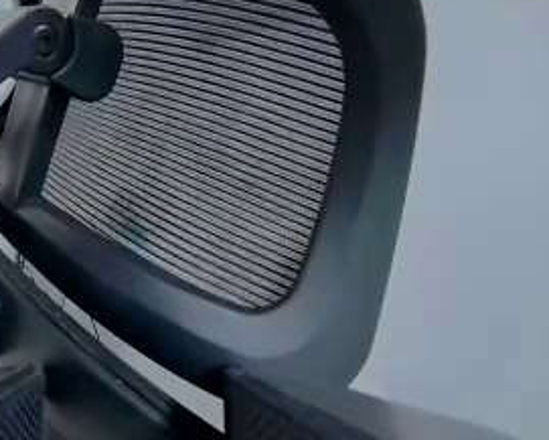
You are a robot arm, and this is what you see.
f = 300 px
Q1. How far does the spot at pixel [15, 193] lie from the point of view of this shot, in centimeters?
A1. about 8.5 centimeters

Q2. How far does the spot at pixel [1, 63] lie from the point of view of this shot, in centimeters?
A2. about 6.6 centimeters

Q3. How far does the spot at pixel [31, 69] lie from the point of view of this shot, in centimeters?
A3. about 7.5 centimeters

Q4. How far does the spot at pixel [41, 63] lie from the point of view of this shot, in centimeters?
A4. about 7.7 centimeters

